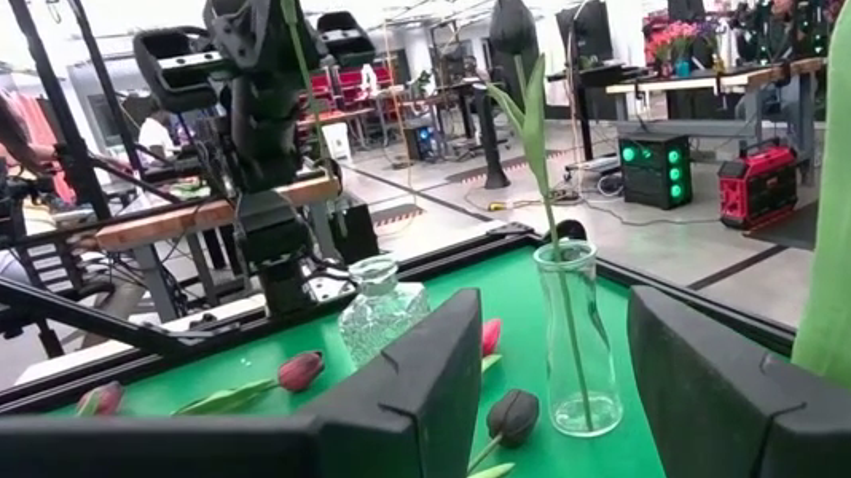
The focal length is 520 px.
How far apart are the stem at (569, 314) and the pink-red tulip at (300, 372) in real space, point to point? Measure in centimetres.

29.7 cm.

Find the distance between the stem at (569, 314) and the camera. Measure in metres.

0.374 m.

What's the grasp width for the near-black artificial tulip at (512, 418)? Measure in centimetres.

3.2 cm.

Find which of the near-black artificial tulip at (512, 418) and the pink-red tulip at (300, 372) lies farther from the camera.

The pink-red tulip.

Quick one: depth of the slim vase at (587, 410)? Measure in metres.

0.388 m.

